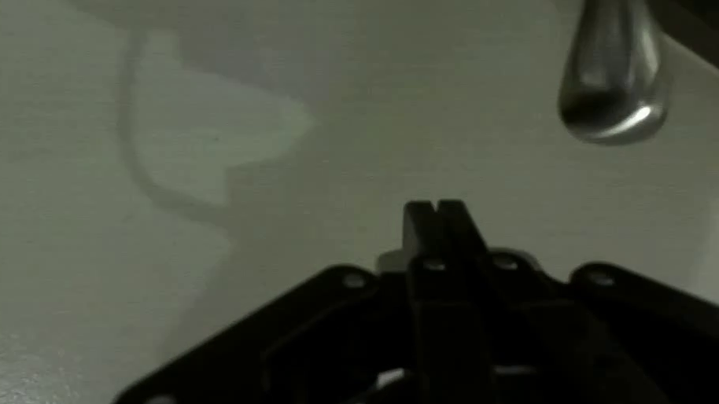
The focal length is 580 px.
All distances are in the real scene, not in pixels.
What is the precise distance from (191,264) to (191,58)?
8.8 centimetres

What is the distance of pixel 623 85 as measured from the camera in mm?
133

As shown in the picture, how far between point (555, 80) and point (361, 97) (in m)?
0.106

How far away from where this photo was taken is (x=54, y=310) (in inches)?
9.01

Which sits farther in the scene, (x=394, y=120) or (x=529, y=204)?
(x=529, y=204)

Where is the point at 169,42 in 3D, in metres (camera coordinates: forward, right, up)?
(0.239, -0.080, 0.068)

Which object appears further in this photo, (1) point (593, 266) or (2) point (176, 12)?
(2) point (176, 12)

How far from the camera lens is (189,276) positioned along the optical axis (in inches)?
9.68

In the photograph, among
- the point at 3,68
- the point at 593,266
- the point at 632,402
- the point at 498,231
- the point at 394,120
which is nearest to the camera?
the point at 632,402

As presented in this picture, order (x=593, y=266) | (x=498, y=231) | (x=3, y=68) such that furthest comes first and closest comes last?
(x=498, y=231) → (x=3, y=68) → (x=593, y=266)

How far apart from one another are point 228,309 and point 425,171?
11.2cm

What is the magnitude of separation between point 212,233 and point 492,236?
140 millimetres

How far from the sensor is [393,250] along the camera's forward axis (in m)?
0.277

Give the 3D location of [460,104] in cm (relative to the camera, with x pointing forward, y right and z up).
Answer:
(28.4, 4.9, 4.8)

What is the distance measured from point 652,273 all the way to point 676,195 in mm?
46

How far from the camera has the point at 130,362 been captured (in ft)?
0.789

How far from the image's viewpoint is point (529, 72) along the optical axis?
295 millimetres

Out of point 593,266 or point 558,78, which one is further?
point 558,78

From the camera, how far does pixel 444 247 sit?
0.139 metres

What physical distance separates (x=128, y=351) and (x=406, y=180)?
0.475 ft

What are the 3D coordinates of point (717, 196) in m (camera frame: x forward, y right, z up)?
(0.339, 0.203, 0.004)

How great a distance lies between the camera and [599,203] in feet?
1.029

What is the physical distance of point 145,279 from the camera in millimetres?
240
